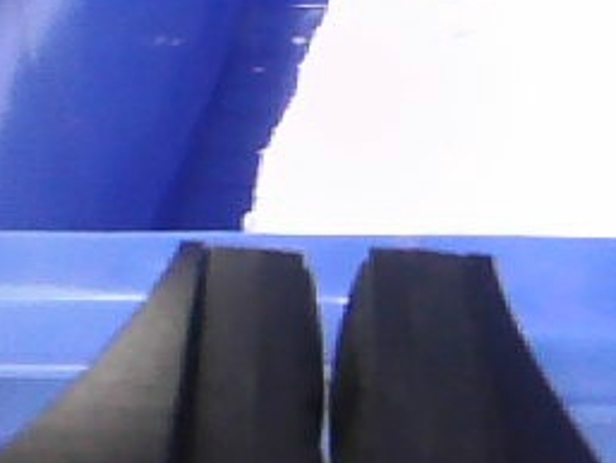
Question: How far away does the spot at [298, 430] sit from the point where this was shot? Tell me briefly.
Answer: Around 9.3 cm.

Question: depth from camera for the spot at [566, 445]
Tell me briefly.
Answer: The depth is 9.1 cm.

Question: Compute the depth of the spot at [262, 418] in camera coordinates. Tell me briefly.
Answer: 9.4 cm or so.

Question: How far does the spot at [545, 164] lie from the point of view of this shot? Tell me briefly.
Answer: Somewhere near 35.8 cm.

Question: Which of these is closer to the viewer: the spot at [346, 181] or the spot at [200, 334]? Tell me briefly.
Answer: It's the spot at [200, 334].

